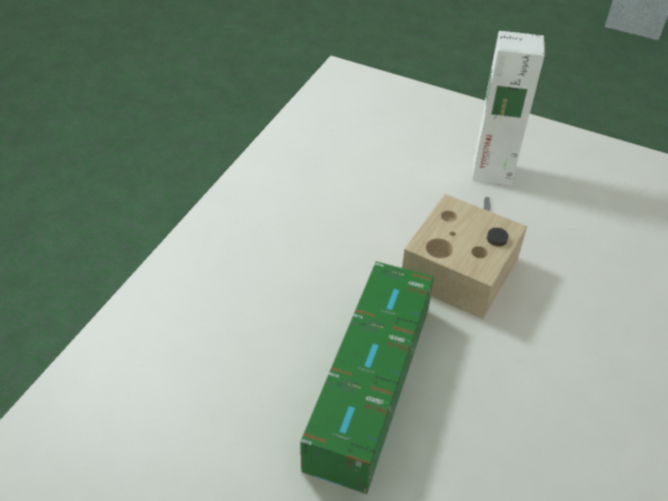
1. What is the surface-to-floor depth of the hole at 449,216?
Roughly 0.9 centimeters
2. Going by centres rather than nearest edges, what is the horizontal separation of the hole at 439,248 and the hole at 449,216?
Roughly 4.9 centimeters
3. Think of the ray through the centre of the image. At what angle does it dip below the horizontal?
Roughly 47°
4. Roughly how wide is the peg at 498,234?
Roughly 2.2 centimeters
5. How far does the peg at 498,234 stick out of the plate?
Roughly 0.7 centimeters
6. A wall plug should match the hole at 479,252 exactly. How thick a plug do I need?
Roughly 1.7 centimeters
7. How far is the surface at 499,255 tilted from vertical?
Roughly 90°
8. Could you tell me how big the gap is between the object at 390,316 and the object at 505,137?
Roughly 21.4 centimeters
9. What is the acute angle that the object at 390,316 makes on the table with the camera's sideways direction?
Roughly 71°
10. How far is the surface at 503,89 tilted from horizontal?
Roughly 90°
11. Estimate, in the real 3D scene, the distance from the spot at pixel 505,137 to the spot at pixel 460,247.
Roughly 17.1 centimeters
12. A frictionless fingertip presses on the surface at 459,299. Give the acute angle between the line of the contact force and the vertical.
Roughly 90°
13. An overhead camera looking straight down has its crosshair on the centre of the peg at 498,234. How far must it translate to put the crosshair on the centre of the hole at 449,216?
Roughly 5.7 centimeters
